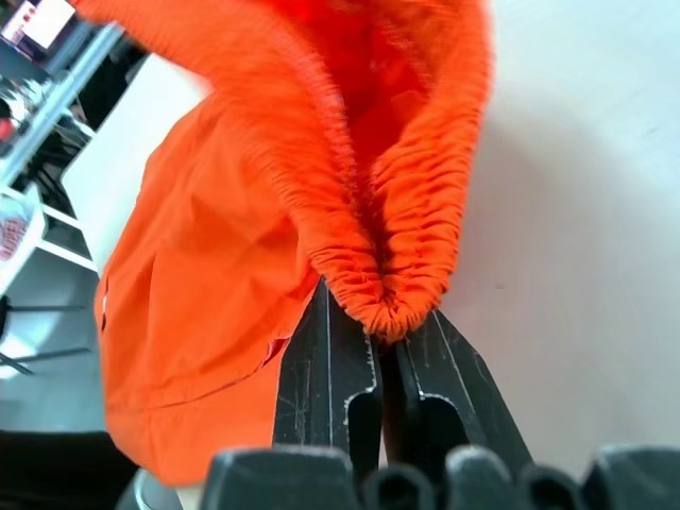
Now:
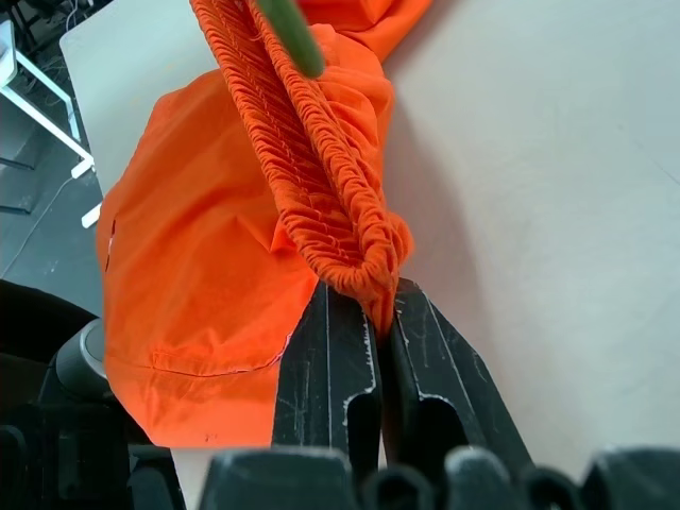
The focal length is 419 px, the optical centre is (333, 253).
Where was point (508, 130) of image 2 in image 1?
[584, 94]
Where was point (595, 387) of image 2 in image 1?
out of view
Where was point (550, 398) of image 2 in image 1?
out of view
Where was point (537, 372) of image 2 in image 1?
out of view
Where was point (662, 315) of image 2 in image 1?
out of view
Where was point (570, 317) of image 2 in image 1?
out of view
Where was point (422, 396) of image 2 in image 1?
on the gripper
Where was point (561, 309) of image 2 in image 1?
out of view
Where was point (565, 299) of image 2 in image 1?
out of view
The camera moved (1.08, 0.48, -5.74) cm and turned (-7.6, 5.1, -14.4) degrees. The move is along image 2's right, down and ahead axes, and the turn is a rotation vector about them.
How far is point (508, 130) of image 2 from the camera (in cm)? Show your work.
Match in image 1: (584, 94)
Lens distortion: small
Without the rotation = (584, 94) rotated by (7.6, -5.1, 14.4) degrees = (585, 102)
Disparity in x = 585 − 508 = 77 px
Pixels from centre = 585 − 333 = 252 px
Depth = (focal length × move right − pixels from centre × move ahead) / disparity = (419 × 1.08 − 252 × (-5.74)) / 77 = (452.52 − (-1446.48)) / 77 = 1899 / 77 = 24.7 cm
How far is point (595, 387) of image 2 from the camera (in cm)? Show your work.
Match in image 1: out of view, so can't triangulate
Estimated depth ≈ 16.3 cm
